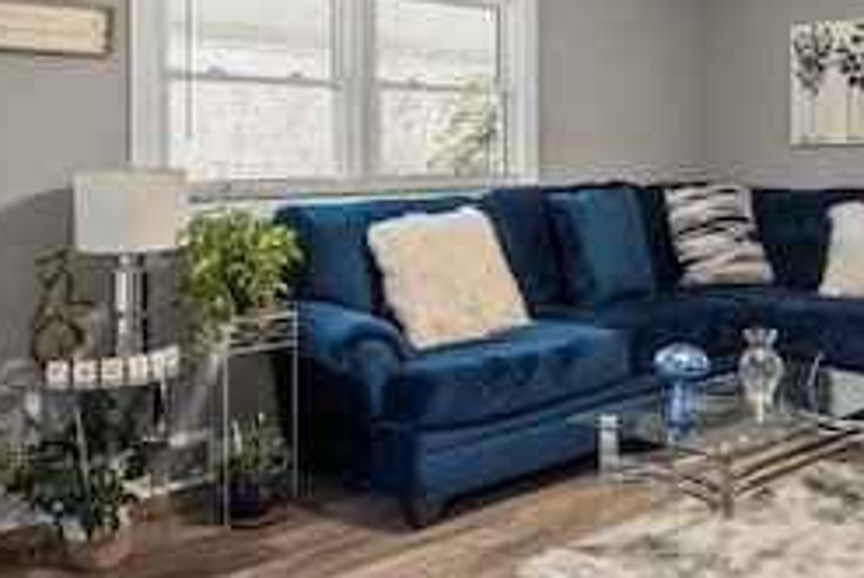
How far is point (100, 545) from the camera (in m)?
3.232
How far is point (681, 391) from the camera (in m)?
3.374
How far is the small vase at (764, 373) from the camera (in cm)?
342.0
